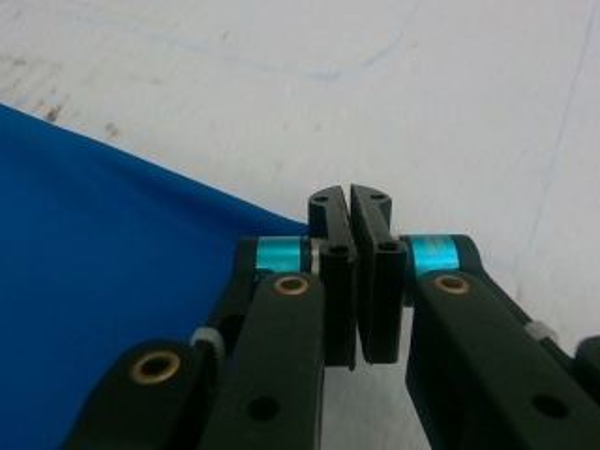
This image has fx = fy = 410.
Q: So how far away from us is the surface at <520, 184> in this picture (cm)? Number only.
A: 13.1
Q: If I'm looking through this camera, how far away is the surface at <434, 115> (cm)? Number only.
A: 15.1
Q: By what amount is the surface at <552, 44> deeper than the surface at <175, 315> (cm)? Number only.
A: 5.0
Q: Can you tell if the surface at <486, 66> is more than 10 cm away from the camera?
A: Yes.
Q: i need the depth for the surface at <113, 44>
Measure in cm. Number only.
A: 19.7
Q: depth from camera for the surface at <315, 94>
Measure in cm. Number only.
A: 16.3
